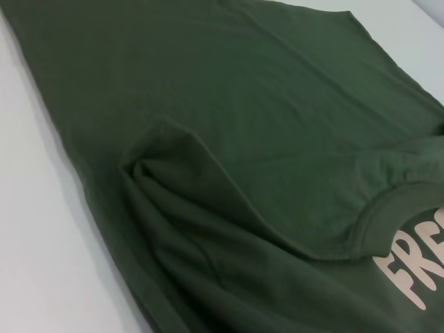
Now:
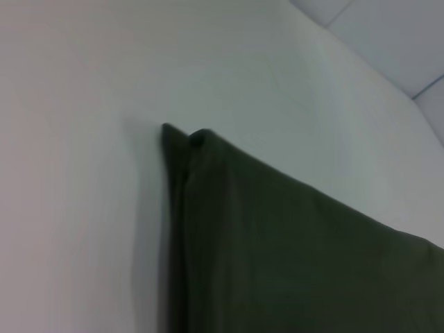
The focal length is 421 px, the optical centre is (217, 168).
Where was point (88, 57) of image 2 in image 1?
out of view
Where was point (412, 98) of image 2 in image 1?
out of view
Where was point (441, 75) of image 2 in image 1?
out of view
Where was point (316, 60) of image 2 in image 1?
out of view
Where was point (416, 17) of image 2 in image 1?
out of view
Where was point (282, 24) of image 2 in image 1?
out of view
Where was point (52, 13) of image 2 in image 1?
out of view
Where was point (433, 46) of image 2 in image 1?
out of view
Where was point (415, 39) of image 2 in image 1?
out of view
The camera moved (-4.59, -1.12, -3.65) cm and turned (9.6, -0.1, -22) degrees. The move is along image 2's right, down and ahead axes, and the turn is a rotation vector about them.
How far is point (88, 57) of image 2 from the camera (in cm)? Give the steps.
Match in image 1: out of view, so can't triangulate
Depth by eye ≈ 32.5 cm
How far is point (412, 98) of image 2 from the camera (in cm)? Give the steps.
Match in image 1: out of view, so can't triangulate
Depth by eye ≈ 108.9 cm
